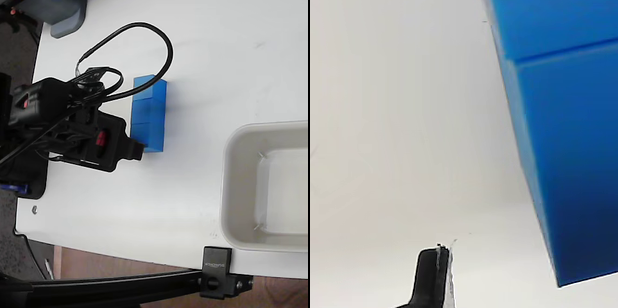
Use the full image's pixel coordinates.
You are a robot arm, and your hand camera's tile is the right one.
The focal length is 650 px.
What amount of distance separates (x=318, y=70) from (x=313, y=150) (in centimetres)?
2.5

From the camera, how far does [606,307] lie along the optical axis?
8.53 inches

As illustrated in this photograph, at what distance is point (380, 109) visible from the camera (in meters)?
0.17

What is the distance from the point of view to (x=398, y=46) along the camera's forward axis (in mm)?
164

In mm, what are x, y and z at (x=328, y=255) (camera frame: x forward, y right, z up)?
(196, -43, -32)

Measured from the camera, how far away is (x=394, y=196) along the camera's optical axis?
187 millimetres

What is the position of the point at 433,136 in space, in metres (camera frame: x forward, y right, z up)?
(0.178, -0.008, 0.005)

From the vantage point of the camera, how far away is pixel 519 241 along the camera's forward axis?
19.8 centimetres

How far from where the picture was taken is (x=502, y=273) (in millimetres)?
204

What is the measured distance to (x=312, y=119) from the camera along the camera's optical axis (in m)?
0.17

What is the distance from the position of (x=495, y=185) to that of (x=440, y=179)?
0.02 m

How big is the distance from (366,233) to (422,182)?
0.083ft

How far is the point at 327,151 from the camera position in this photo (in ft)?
0.58

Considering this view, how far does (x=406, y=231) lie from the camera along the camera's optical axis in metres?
0.19

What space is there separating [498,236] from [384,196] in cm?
3.7

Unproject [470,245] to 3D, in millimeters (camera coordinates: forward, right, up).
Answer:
(197, 2, -28)
